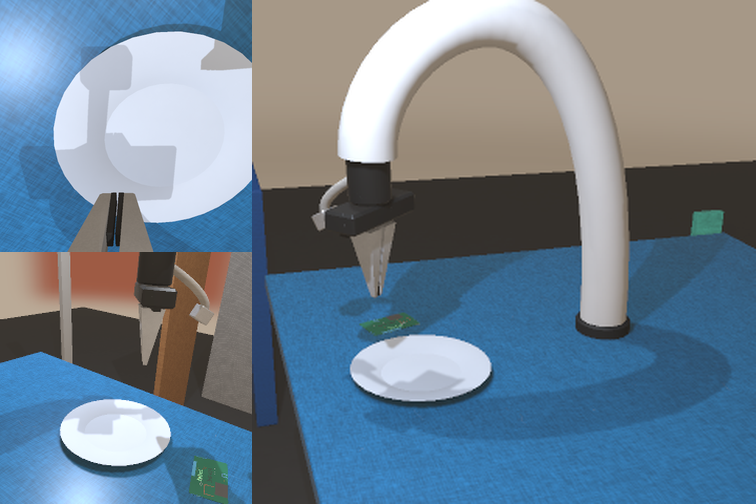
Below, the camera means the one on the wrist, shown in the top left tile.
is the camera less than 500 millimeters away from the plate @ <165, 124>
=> Yep
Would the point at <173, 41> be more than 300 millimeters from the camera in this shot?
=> Nope
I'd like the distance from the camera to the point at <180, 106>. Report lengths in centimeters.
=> 22.2 centimeters
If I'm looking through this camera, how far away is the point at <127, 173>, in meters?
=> 0.259 meters
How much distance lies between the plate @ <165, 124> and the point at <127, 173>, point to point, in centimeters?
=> 6.7 centimeters
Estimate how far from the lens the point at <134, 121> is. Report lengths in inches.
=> 9.0 inches
